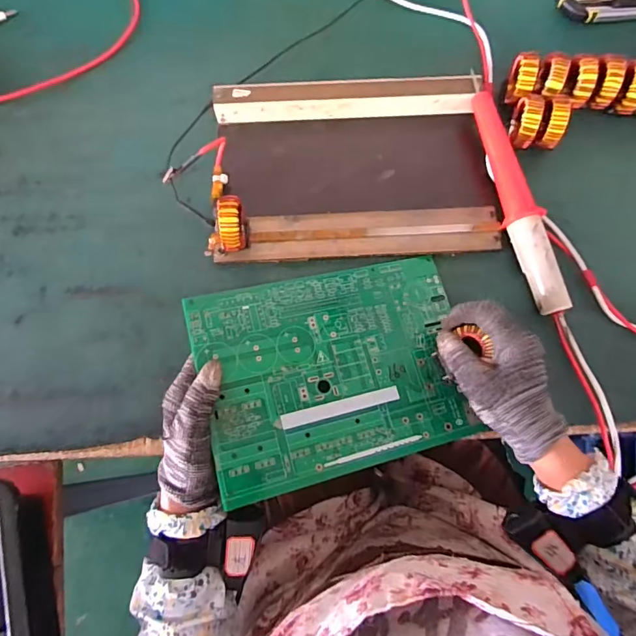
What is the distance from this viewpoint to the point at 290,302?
1.367ft

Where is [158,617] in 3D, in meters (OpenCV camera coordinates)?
(-0.128, 0.240, 0.354)

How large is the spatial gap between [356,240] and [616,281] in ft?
0.990

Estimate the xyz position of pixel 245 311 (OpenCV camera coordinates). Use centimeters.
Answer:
(-6.6, -0.6, 40.4)

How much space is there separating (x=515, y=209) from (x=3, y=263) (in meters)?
0.531

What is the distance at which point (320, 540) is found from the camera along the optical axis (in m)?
0.477

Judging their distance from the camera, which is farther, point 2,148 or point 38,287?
point 2,148

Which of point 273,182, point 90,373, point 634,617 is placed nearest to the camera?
point 634,617

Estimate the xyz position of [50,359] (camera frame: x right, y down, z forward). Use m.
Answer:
(-0.264, 0.041, 0.435)

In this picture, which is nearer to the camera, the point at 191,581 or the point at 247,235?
the point at 191,581

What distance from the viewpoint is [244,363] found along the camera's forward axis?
0.388 meters

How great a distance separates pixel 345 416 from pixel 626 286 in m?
0.360

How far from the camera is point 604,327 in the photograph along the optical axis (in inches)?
17.14

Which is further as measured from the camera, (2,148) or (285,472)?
(2,148)

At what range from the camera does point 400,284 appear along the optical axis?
0.448 metres

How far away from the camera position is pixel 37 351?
1.434ft

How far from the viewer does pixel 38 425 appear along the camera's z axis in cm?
41.8

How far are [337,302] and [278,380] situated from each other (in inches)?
3.75

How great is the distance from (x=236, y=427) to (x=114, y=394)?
0.143 metres

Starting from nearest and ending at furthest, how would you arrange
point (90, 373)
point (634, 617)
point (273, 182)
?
1. point (634, 617)
2. point (90, 373)
3. point (273, 182)

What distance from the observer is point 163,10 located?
22.37 inches

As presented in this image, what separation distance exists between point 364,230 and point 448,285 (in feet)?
0.343

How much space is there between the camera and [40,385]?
16.93 inches
